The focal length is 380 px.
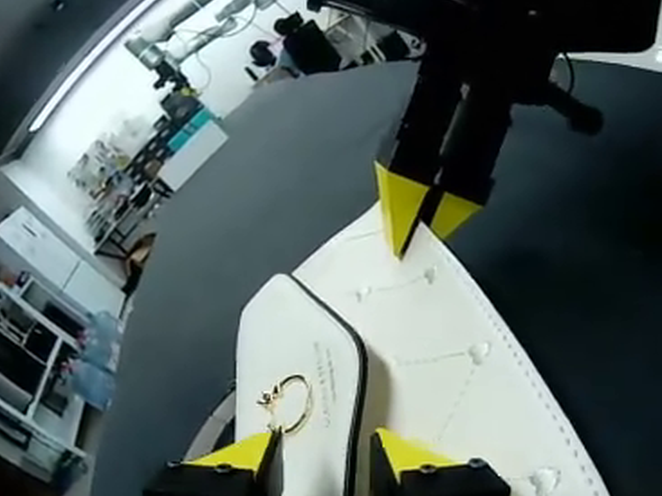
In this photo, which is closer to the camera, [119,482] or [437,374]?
[437,374]

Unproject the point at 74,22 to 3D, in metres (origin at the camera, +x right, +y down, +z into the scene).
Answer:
(-3.414, -3.259, 3.673)

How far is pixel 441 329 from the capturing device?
0.432 ft

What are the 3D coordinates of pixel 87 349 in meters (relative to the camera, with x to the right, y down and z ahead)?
(-2.164, 0.827, 2.802)

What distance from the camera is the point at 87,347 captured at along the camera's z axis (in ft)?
9.249

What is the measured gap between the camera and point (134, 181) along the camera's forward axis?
491.3cm

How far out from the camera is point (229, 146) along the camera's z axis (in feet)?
4.021

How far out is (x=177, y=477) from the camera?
0.072 metres

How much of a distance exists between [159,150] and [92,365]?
319.1 centimetres

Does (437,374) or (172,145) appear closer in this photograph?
(437,374)

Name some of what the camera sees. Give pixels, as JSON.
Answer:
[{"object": "small gold ring", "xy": [284, 397]}]

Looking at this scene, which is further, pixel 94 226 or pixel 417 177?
pixel 94 226

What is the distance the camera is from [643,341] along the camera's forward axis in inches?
4.58

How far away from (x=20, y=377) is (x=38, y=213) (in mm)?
2838

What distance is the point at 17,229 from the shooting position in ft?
12.045

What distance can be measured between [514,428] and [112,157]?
6.074 m

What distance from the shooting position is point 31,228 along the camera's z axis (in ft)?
12.976

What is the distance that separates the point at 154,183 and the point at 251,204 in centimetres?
491.2
